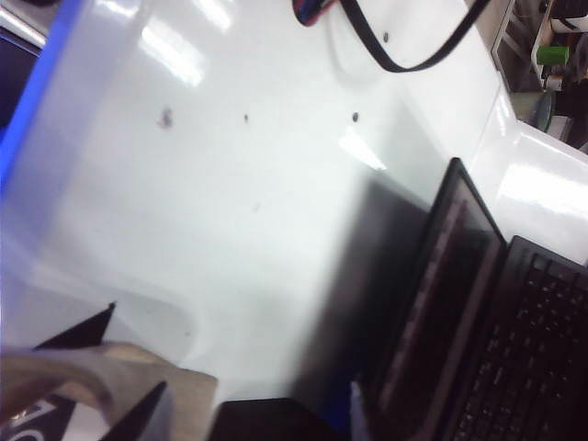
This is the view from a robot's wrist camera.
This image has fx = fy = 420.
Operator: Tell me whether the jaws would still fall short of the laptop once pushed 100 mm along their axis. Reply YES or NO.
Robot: YES
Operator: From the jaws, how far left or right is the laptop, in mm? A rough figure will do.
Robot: 191 mm to the right to line up with the laptop.
